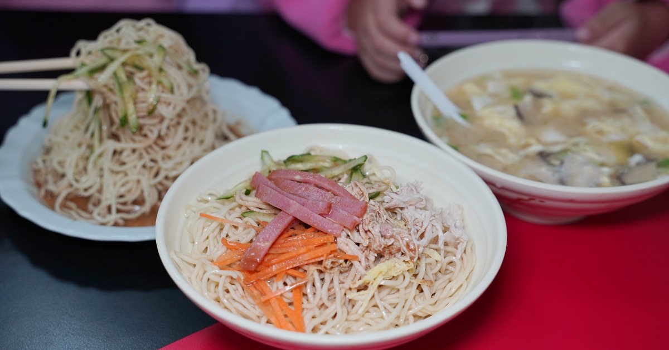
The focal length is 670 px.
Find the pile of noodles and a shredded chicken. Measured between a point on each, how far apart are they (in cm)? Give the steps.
Pile of noodles: at (337, 279), depth ≈ 33.6 cm
Shredded chicken: at (401, 225), depth ≈ 35.2 cm
Difference across the image ≈ 4.3 cm
Depth difference = 35.2 − 33.6 = 1.6 cm
Straight-line distance = √(difference across the image² + depth difference²) = √(4.3² + 1.6²) = 4.6 cm
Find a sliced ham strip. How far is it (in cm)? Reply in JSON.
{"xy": [322, 196], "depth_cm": 34.9}
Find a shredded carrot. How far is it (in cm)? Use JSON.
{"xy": [279, 267], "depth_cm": 32.8}
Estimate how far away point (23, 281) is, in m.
0.40
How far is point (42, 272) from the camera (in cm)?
40.5
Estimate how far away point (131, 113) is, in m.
0.46
